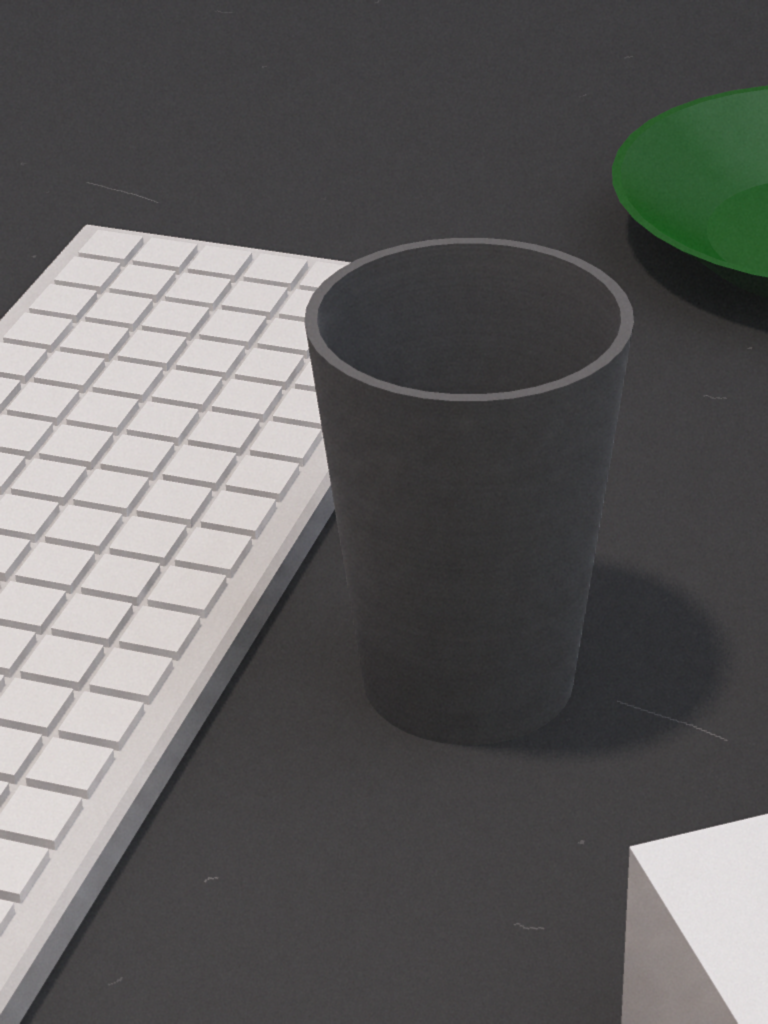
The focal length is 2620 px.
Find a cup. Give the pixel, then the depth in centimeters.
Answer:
(468, 473), 60.3 centimeters

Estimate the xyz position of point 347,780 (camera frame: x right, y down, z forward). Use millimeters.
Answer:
(-9, 67, 649)

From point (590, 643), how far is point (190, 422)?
0.142m

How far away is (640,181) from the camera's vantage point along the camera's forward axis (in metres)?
0.875

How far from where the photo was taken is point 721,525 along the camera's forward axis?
739 millimetres

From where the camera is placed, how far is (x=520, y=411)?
593mm

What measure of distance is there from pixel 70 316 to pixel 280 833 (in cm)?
23.8

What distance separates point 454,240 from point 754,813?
160 millimetres

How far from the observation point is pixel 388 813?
0.639 metres

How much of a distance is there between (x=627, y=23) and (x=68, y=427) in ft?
1.222

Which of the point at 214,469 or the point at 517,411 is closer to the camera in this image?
the point at 517,411

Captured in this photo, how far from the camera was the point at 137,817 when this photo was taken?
630 mm

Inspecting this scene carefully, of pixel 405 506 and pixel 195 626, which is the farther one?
pixel 195 626

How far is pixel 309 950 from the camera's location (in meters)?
0.599

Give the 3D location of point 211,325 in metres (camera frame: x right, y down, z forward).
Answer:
(-0.053, -0.057, 0.804)

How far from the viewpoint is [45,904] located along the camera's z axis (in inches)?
23.35

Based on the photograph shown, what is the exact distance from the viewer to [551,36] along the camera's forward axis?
1022mm

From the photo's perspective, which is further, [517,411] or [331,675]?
[331,675]
